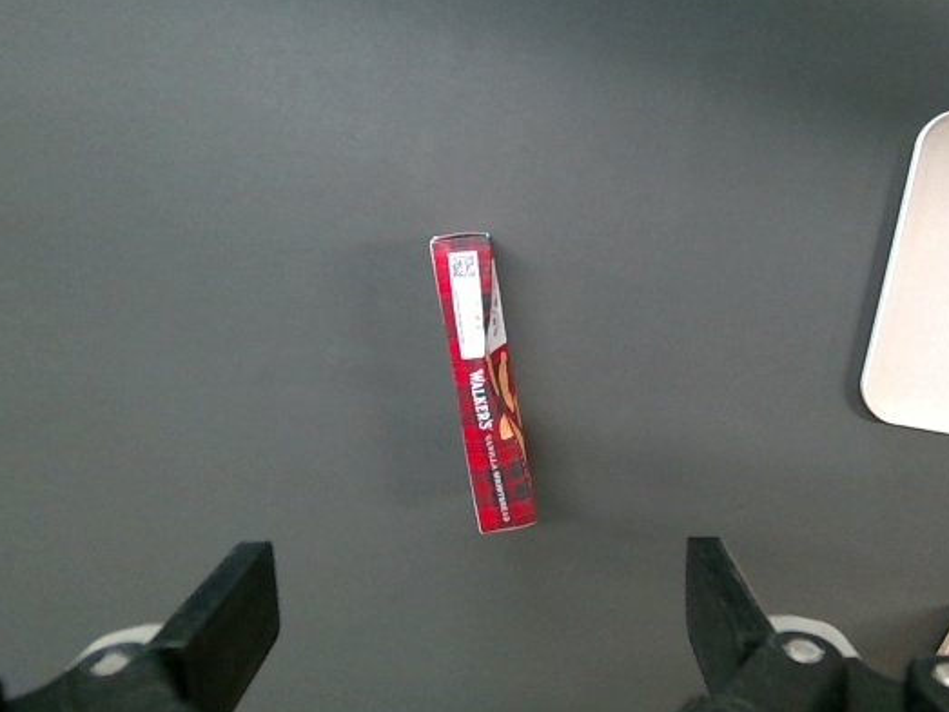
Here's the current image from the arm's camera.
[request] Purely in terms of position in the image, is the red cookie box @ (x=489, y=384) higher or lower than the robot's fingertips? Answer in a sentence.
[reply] The red cookie box @ (x=489, y=384) is higher in the image.
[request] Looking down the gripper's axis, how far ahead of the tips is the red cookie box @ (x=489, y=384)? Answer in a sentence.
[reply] Looking down the gripper's axis, the fingertips are behind the red cookie box @ (x=489, y=384) by 32.3 cm.
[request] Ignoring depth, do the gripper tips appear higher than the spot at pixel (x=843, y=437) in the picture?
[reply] No.
